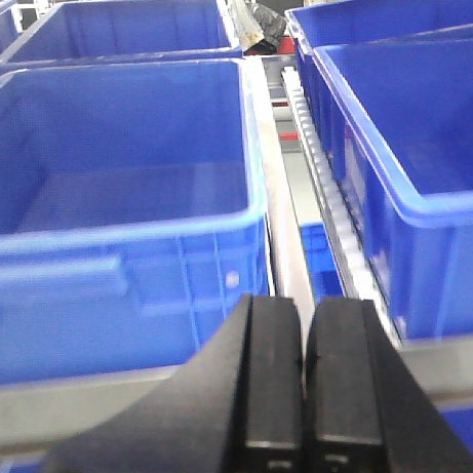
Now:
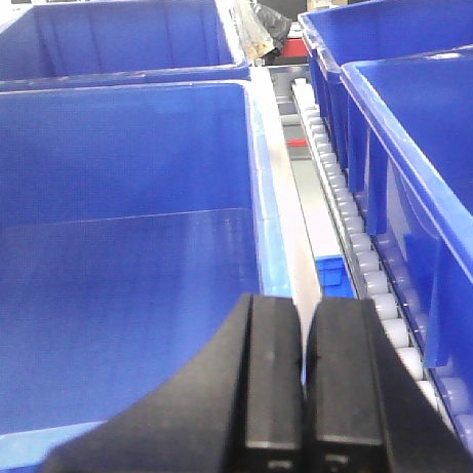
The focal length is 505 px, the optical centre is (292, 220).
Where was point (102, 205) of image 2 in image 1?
[128, 158]
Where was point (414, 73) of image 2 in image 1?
[371, 55]
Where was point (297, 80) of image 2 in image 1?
[286, 68]
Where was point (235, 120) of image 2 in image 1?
[231, 90]
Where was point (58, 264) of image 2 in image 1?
[97, 199]
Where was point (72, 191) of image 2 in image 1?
[105, 145]
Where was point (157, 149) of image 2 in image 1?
[171, 112]
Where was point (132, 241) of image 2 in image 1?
[152, 184]
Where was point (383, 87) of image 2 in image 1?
[348, 66]
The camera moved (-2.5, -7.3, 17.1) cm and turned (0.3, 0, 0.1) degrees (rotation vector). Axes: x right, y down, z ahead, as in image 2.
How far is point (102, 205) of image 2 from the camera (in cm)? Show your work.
Same point in image 1: (128, 158)
Lens distortion: small
Without the rotation = (128, 158) rotated by (-0.3, 0, -0.1) degrees = (128, 161)
Shift in y = 161 − 205 = -44 px
Pixels from centre = 161 − 220 = -59 px
Depth = (focal length × move down − pixels from centre × move ahead) ÷ shift = (505 × (-7.3) − (-59) × 17.1) ÷ (-44) = (-3686.5 − (-1008.9)) ÷ (-44) = -2677.6 ÷ (-44) = 60.9 cm
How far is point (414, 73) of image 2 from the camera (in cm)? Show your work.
Same point in image 1: (371, 55)
Lens distortion: small
Without the rotation = (371, 55) rotated by (-0.3, 0, -0.1) degrees = (371, 58)
Shift in x = 371 − 414 = -43 px
Pixels from centre = 371 − 292 = 79 px
Depth = (focal length × move right − pixels from centre × move ahead) ÷ shift = (505 × (-2.5) − 79 × 17.1) ÷ (-43) = (-1262.5 − 1350.9) ÷ (-43) = -2613.4 ÷ (-43) = 60.8 cm
